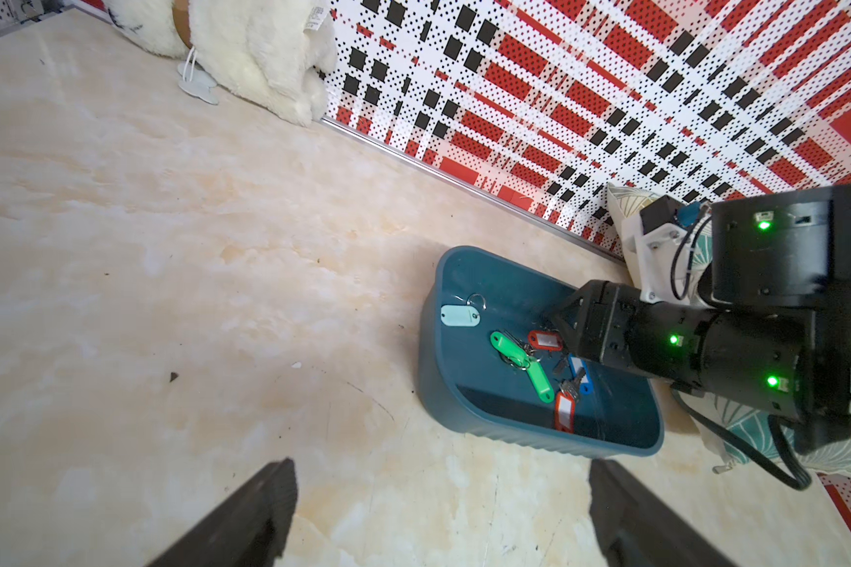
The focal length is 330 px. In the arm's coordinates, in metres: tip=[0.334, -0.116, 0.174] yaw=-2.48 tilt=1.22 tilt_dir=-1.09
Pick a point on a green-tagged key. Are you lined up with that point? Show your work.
Green-tagged key: at (505, 346)
Spot straight below the gripper: (322, 542)
Error right in the picture ≈ 0.154 m
Error up in the picture ≈ 0.167 m
Picture right, in the arm's axes = (cos(yaw), sin(yaw)) = (cos(-2.48), sin(-2.48)) = (-0.789, -0.614)
Picture up, in the arm's axes = (-sin(yaw), cos(yaw)) = (0.614, -0.789)
Move = error right · picture right + error up · picture up = 0.154 · (-0.789, -0.614) + 0.167 · (0.614, -0.789) = (-0.019, -0.226) m
Goal = tip + move = (0.334, -0.116) + (-0.019, -0.226) = (0.315, -0.342) m
Distance to move = √((-0.019)² + (-0.226)²) = 0.227 m
Lined up (within 0.02 m)? 0.227 ≥ 0.02, so no
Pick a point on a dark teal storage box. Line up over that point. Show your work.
Dark teal storage box: at (511, 287)
Spot straight below the gripper: (322, 542)
Error right in the picture ≈ 0.149 m
Error up in the picture ≈ 0.220 m
Picture right, in the arm's axes = (cos(yaw), sin(yaw)) = (cos(-2.48), sin(-2.48)) = (-0.789, -0.614)
Picture up, in the arm's axes = (-sin(yaw), cos(yaw)) = (0.614, -0.789)
Move = error right · picture right + error up · picture up = 0.149 · (-0.789, -0.614) + 0.220 · (0.614, -0.789) = (0.018, -0.265) m
Goal = tip + move = (0.334, -0.116) + (0.018, -0.265) = (0.352, -0.381) m
Distance to move = √(0.018² + (-0.265)²) = 0.266 m
Already lined up (within 0.02 m)? 0.266 ≥ 0.02, so no
